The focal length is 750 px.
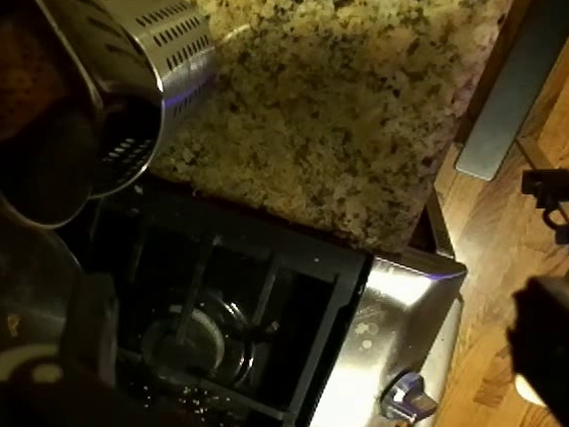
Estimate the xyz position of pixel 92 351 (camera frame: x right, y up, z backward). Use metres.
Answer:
(-0.033, -0.024, -0.123)

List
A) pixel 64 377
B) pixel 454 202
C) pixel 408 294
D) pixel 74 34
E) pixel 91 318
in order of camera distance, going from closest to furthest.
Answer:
1. pixel 64 377
2. pixel 91 318
3. pixel 74 34
4. pixel 408 294
5. pixel 454 202

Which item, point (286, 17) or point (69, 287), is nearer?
point (286, 17)

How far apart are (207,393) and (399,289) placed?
0.205 meters

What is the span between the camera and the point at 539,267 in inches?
64.28

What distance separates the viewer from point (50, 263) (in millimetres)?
669

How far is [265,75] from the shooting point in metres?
0.616

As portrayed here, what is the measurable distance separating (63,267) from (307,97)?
0.268 meters

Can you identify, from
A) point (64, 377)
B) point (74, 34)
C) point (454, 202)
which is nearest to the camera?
point (64, 377)

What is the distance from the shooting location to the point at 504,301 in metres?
1.683

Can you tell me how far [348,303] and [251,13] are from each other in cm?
25.3

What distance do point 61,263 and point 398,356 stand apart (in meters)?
0.312

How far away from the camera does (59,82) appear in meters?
0.345

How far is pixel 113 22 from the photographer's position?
0.379 m

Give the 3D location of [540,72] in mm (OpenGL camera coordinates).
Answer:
(484, 269, -1535)

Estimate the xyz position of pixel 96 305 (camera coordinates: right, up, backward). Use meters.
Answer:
(-0.036, -0.017, -0.138)

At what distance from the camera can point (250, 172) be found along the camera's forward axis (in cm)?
64.5

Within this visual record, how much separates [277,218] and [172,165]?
10.4 centimetres

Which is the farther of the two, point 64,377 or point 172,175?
point 172,175

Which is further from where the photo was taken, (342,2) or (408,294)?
(408,294)

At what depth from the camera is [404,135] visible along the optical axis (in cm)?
61.6

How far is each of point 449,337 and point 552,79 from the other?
3.628 feet

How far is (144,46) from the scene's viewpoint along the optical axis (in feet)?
1.536
